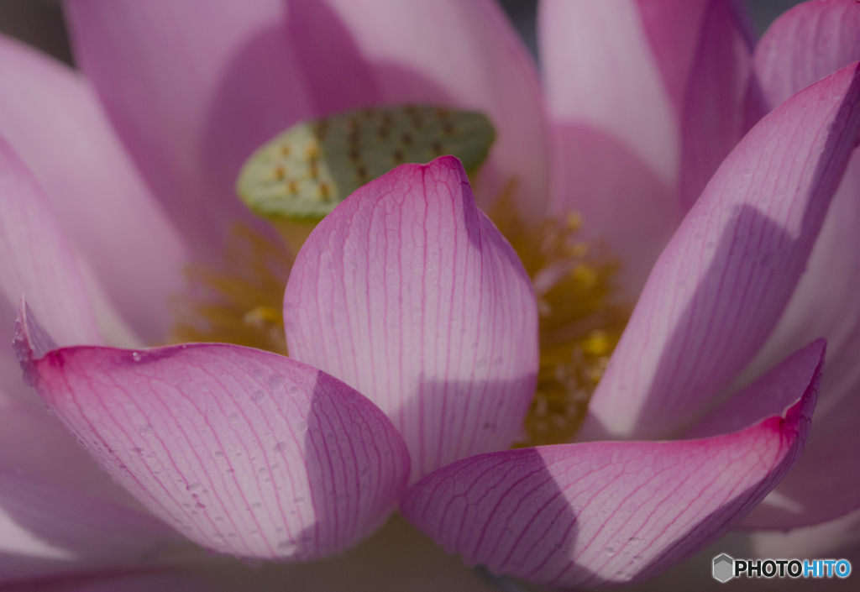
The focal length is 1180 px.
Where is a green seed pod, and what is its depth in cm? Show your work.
Location: (354, 154)
Edge pixels: (238, 188), (486, 118)
Span in pixels = √((486 − 238)² + (188 − 118)²) = 258 px
Real span ≈ 3.4 cm
Depth = focal length × real span ÷ span in pixels = 1180 × 3.4 ÷ 258 = 15.6 cm
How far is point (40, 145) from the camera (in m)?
0.167
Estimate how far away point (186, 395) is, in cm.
10.9
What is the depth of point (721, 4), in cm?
13.9
